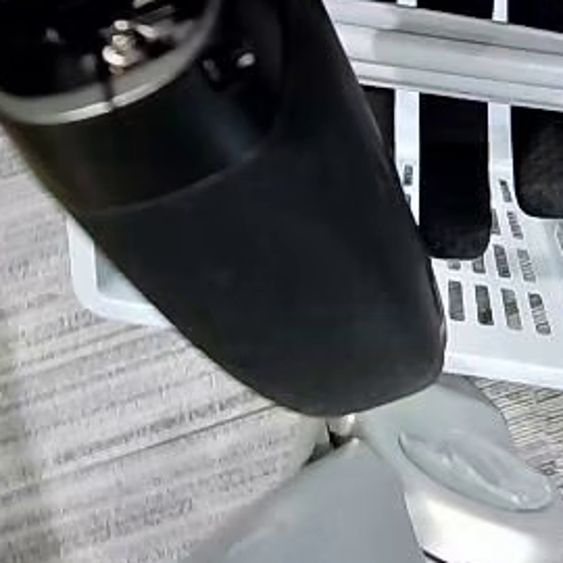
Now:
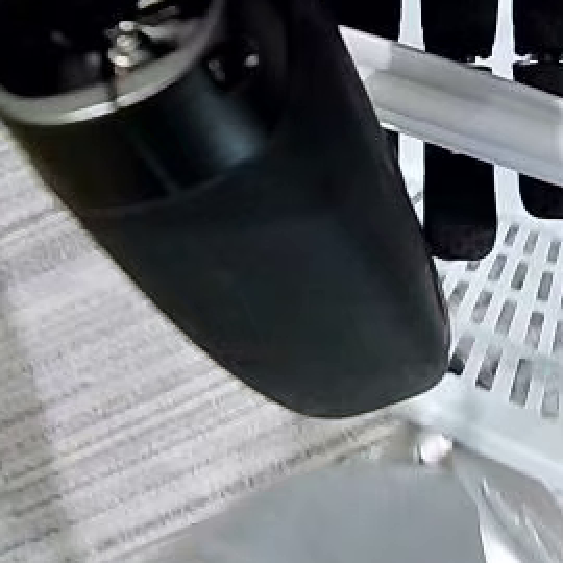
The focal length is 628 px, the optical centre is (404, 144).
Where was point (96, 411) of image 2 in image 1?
[62, 324]
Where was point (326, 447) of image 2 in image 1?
hidden
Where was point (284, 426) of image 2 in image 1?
hidden
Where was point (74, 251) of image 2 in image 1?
hidden
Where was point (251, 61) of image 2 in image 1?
on the gripper
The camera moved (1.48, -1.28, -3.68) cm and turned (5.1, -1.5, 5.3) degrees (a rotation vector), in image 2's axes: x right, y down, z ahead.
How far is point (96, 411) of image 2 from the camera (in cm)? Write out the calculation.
Match in image 1: (62, 324)
Lens distortion: small
Corrected for the turn = (62, 324) rotated by (-5.1, 1.5, -5.3) degrees = (93, 414)
Disparity in x = 93 - 96 = -3 px, too small to triangulate
Estimated depth: about 62.0 cm
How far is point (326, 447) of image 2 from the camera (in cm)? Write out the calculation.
Match in image 1: hidden, so can't triangulate
Estimated depth: about 59.6 cm
